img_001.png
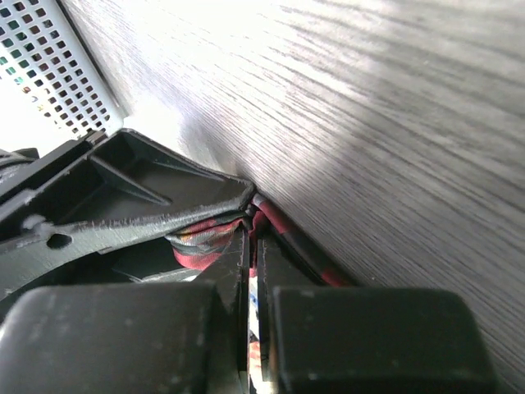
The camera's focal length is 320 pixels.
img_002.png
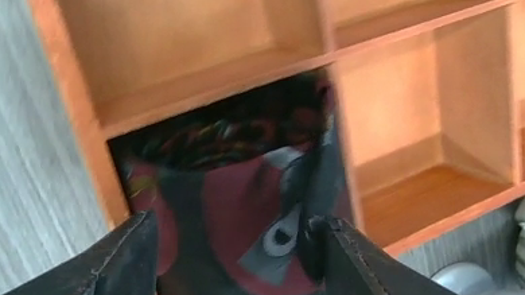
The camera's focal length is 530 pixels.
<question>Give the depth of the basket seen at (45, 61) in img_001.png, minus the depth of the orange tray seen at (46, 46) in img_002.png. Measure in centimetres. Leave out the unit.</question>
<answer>17.8</answer>
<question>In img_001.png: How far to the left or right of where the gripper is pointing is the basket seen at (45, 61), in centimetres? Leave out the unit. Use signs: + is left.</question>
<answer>+22.2</answer>
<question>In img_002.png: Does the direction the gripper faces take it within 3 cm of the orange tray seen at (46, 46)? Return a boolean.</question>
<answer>false</answer>
